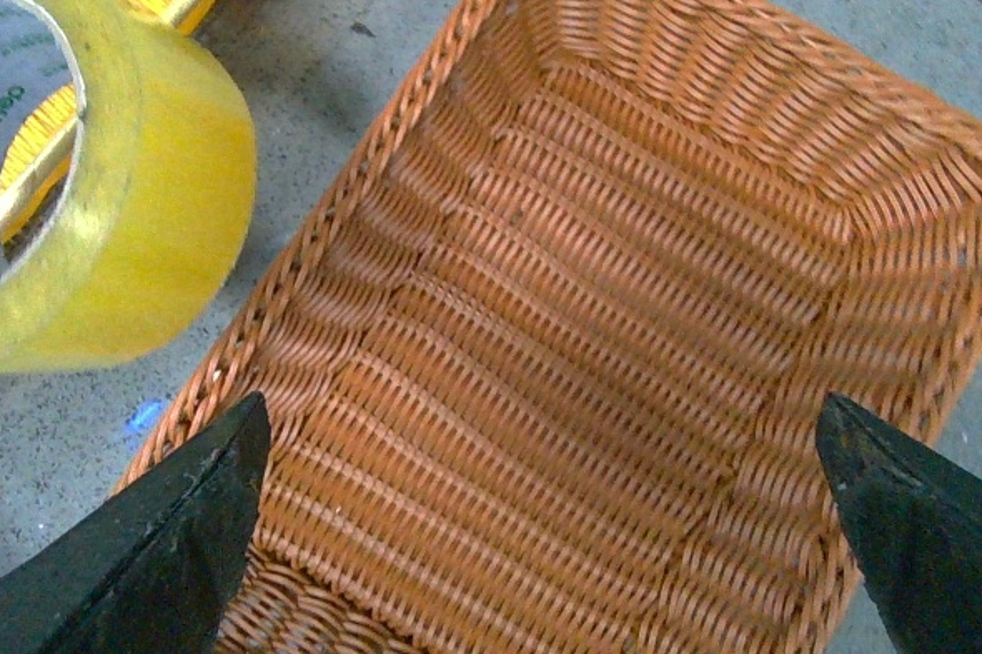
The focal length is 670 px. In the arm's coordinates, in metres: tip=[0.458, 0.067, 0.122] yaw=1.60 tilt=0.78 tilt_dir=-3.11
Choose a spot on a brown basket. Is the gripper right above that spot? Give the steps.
Brown basket: at (644, 217)
Where the gripper would land: (491, 428)
Gap right in the picture ≈ 0.069 m
Gap up in the picture ≈ 0.095 m
Picture right, in the arm's axes = (cos(yaw), sin(yaw)) = (cos(1.60), sin(1.60)) = (-0.029, 1.000)
Picture up, in the arm's axes = (-sin(yaw), cos(yaw)) = (-1.000, -0.029)
Move = gap right × picture right + gap up × picture up = 0.069 × (-0.029, 1.000) + 0.095 × (-1.000, -0.029) = (-0.097, 0.066) m
New position = tip + move = (0.458, 0.067) + (-0.097, 0.066) = (0.361, 0.133) m
Length of the move = √((-0.097)² + 0.066²) = 0.117 m
Lined up (within 0.02 m)? 0.117 ≥ 0.02, so no
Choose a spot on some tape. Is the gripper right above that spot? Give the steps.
Tape: at (137, 242)
Where the gripper would land: (491, 428)
Gap right in the picture ≈ -0.086 m
Gap up in the picture ≈ 0.038 m
Picture right, in the arm's axes = (cos(yaw), sin(yaw)) = (cos(1.60), sin(1.60)) = (-0.029, 1.000)
Picture up, in the arm's axes = (-sin(yaw), cos(yaw)) = (-1.000, -0.029)
Move = gap right × picture right + gap up × picture up = -0.086 × (-0.029, 1.000) + 0.038 × (-1.000, -0.029) = (-0.036, -0.087) m
New position = tip + move = (0.458, 0.067) + (-0.036, -0.087) = (0.422, -0.020) m
Length of the move = √((-0.036)² + (-0.087)²) = 0.094 m
Lined up (within 0.02 m)? 0.094 ≥ 0.02, so no
